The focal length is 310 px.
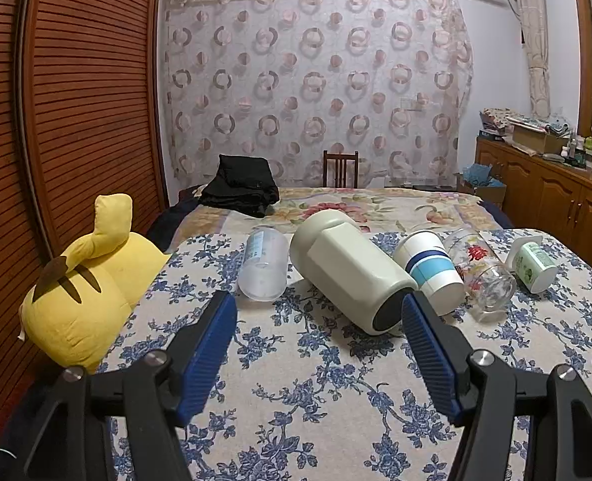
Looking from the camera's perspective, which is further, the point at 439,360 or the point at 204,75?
the point at 204,75

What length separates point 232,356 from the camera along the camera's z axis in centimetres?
27.3

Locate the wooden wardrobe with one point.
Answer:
(23, 134)

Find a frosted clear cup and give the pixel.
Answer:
(263,261)

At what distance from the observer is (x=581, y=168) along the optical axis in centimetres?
113.8

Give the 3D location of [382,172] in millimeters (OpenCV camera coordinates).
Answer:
(624, -493, 2133)

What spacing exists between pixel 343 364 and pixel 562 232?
157.1cm

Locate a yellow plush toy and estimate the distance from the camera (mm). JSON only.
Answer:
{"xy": [88, 290], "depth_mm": 506}

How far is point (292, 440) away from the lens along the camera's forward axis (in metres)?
0.19

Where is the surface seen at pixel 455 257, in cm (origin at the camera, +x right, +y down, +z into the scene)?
(19.1, 2.3, 33.5)

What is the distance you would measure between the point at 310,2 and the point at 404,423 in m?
2.25

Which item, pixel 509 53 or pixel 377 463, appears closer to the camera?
pixel 377 463

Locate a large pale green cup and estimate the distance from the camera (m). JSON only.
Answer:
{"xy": [348, 272], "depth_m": 0.285}

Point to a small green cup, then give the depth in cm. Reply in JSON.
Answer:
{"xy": [532, 265], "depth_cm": 30.3}

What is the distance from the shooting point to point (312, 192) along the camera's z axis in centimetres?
149.7

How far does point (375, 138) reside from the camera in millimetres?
2026

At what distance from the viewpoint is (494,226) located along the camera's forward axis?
108.0 centimetres

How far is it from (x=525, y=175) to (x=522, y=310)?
1.66 meters

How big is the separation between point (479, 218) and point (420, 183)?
3.377 ft

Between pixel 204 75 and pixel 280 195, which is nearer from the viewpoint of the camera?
pixel 280 195

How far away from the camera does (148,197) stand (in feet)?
3.79

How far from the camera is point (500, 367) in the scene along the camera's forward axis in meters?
0.07
